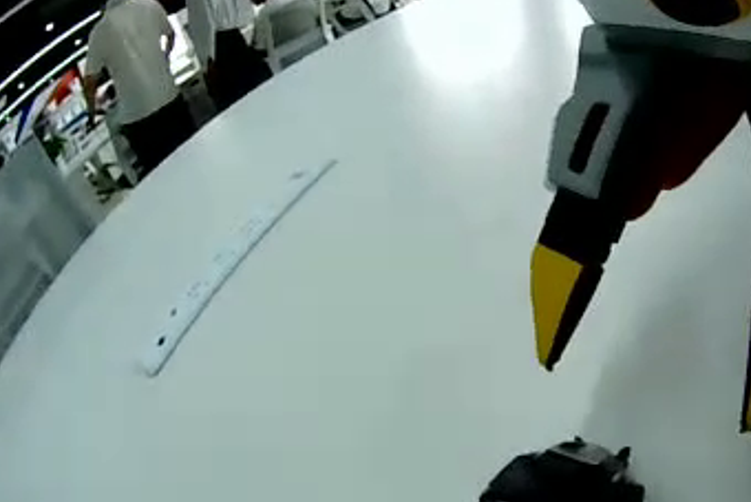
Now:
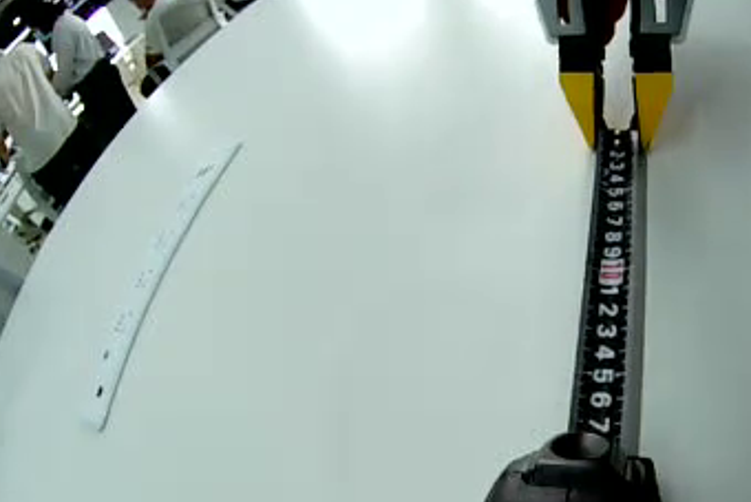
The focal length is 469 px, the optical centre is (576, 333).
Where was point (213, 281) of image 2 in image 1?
[293, 275]
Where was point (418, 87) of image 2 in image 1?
[509, 145]
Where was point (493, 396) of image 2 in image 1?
[530, 420]
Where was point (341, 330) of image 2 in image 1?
[407, 341]
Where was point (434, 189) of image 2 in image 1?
[510, 239]
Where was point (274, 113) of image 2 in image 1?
[373, 139]
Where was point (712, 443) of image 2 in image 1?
[708, 491]
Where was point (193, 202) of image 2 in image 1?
[283, 200]
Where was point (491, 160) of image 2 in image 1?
hidden
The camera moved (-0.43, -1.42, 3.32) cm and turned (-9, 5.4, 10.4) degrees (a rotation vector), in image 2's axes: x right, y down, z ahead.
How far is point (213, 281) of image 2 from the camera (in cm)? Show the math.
Match in image 1: (293, 275)
Lens distortion: too large to triangulate
Depth ≈ 26.5 cm
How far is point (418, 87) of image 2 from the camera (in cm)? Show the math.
Match in image 1: (509, 145)
Lens distortion: too large to triangulate
Depth ≈ 33.6 cm
